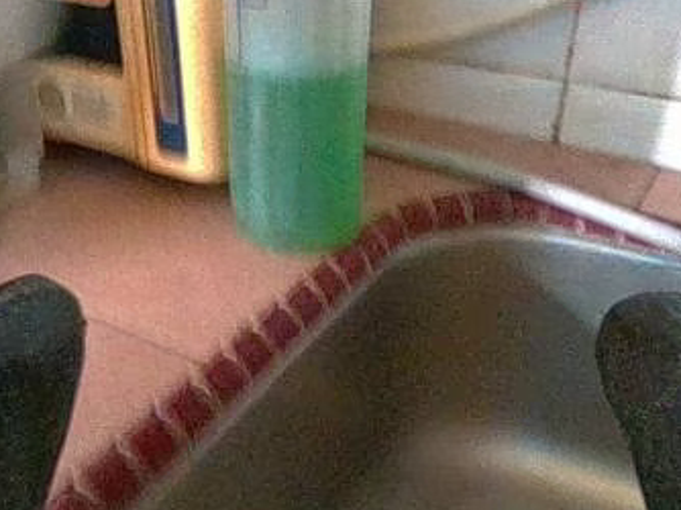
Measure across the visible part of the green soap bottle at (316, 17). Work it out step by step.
Actual size ≈ 5.7 cm
Endpoints: (225, 17), (370, 17)
Size in pixels = 370 - 225 = 145 px
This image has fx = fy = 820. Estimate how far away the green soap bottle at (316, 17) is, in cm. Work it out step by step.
Depth = focal length × actual size / size in pixels = 820 × 5.7 / 145 = 32.2 cm
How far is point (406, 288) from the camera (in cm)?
39.5
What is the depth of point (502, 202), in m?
0.41
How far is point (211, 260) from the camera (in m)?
0.36
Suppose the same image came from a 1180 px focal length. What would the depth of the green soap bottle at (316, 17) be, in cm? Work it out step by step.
Depth = focal length × actual size / size in pixels = 1180 × 5.7 / 145 = 46.4 cm
